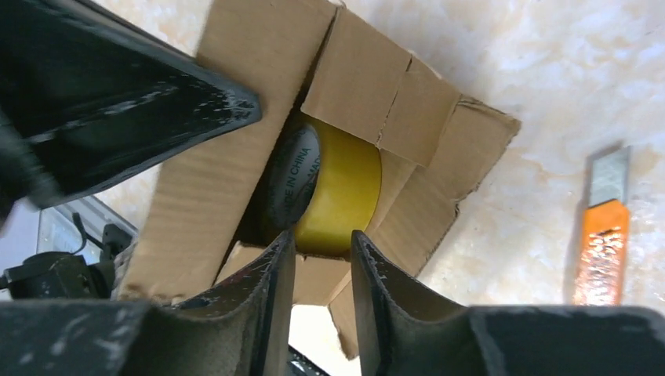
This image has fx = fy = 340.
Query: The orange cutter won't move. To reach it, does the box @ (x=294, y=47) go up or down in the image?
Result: down
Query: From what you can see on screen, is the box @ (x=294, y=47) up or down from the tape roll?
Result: up
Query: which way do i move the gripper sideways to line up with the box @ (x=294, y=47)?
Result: left
